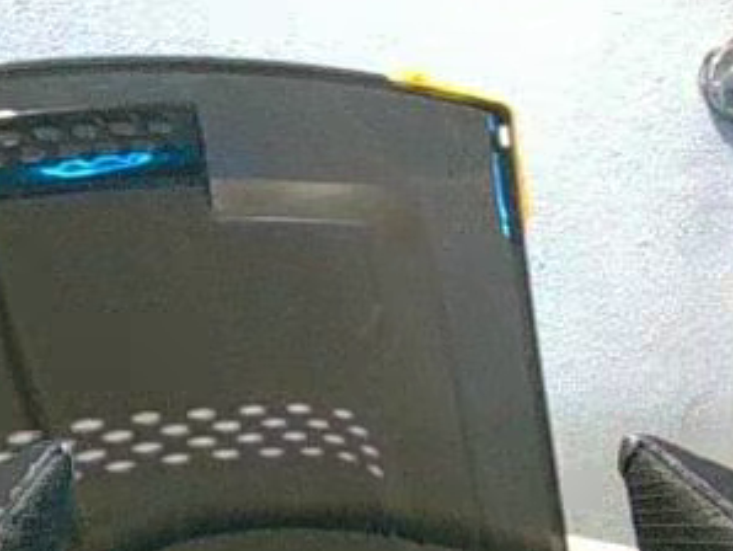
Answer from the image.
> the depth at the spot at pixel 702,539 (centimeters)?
9.4 cm.
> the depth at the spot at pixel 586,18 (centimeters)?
67.6 cm.
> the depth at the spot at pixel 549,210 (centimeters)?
66.3 cm.
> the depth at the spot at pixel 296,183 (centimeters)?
41.8 cm.
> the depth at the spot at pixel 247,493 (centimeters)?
41.5 cm.
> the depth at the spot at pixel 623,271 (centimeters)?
68.3 cm.
